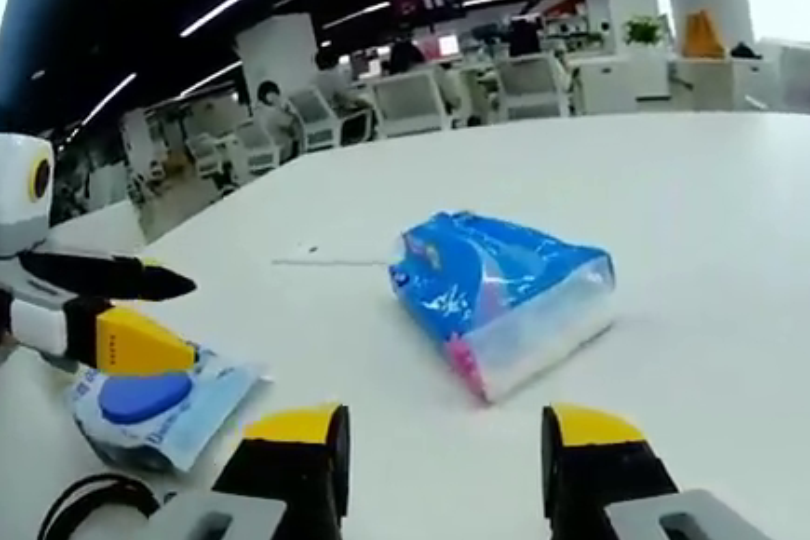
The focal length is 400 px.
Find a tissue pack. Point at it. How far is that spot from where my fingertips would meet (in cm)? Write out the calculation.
Where the fingertips would meet: at (473, 393), depth ≈ 12.8 cm
Tissue pack: at (507, 297), depth ≈ 19.7 cm
Forward = object depth - fingertip depth = 19.7 - 12.8 = 6.9 cm
Right of the fingertips ≈ 2.3 cm
Down from the fingertips ≈ -2.3 cm
Distance = √(forward² + right² + down²) = √(6.9² + 2.3² + (-2.3)²) = 7.6 cm
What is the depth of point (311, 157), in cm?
103.5
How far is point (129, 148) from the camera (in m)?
4.178
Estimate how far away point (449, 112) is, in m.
2.719
